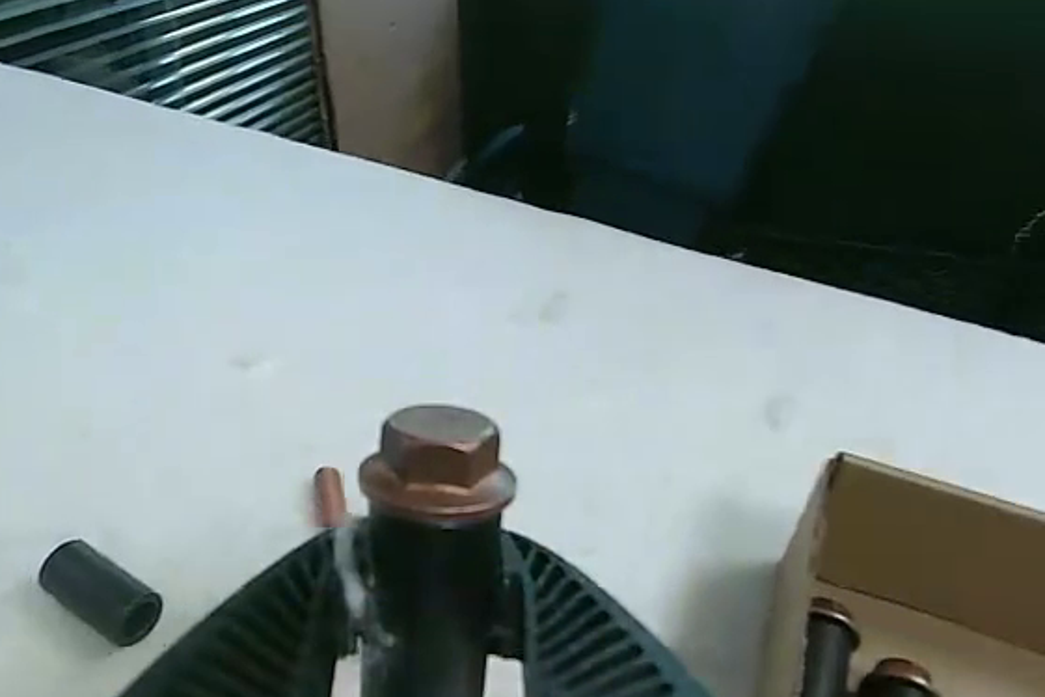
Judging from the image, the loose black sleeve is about 3.8 cm long.
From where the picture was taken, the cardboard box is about 24.6 cm away.
